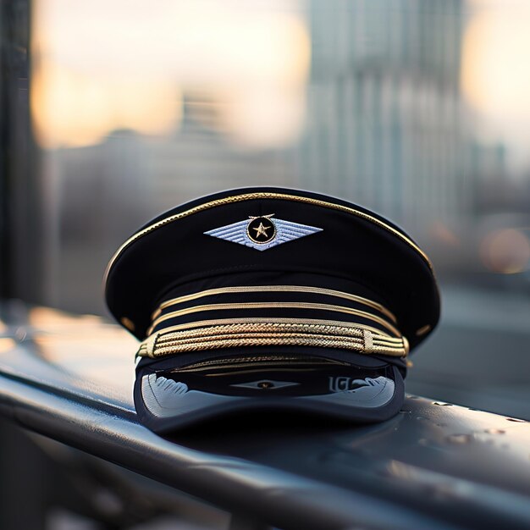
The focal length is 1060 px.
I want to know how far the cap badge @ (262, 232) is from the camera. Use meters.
about 0.817 m
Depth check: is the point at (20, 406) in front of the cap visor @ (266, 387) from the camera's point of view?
no
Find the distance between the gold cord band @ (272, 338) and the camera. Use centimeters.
about 78.7 cm
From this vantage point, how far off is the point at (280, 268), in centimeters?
about 82.5 cm
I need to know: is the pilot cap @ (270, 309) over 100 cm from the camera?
no
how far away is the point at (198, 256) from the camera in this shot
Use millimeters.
about 852 mm
